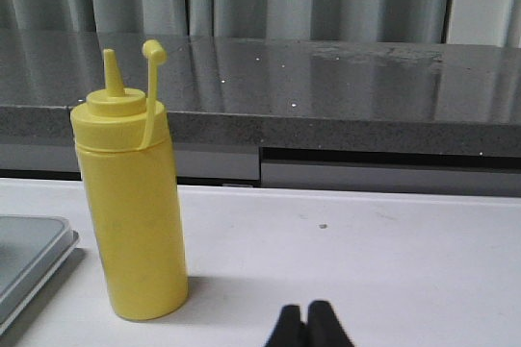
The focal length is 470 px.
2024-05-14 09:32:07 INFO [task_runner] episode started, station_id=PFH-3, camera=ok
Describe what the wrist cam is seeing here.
A yellow squeeze bottle with a nozzle and an attached cap stands on a white surface, left of center. Part of a grey tray-like object shows at the left edge, and a dark, glossy slab runs across the background. The dark tips of what looks like the gripper poke in at the bottom.
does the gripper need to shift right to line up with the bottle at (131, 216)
No.
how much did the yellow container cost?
Can't tell from the photo.
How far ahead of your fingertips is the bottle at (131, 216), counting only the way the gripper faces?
Approx. 20.7 centimeters.
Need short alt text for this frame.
Yellow squeeze bottle on a white surface
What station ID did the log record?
PFH-3
